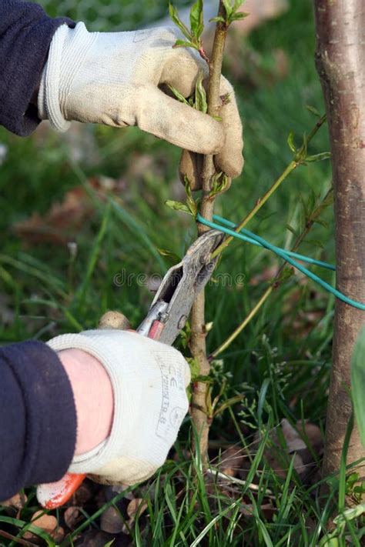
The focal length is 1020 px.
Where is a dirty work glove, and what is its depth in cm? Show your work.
Location: (136, 90)
Edges: (48, 55), (241, 130)
Size in the image = sqrt((241 - 48)**2 + (130 - 55)**2) = 207 px
True size ~ 14.2 cm
Distance = focal length * true size / size in the image = 1020 * 14.2 / 207 = 70.0 cm
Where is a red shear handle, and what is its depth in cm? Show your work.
Location: (58, 491)
Edges: (39, 502), (85, 475)
Size in the image = sqrt((85 - 39)**2 + (502 - 475)**2) = 53 px
True size ~ 3.4 cm
Distance = focal length * true size / size in the image = 1020 * 3.4 / 53 = 65.4 cm
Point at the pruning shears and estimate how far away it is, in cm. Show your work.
Location: (157, 329)
Edges: (46, 507), (217, 230)
Size in the image = sqrt((217 - 46)**2 + (507 - 230)**2) = 326 px
True size ~ 21.6 cm
Distance = focal length * true size / size in the image = 1020 * 21.6 / 326 = 67.6 cm
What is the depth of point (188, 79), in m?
0.707
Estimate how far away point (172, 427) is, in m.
0.648
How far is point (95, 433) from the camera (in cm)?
62.5
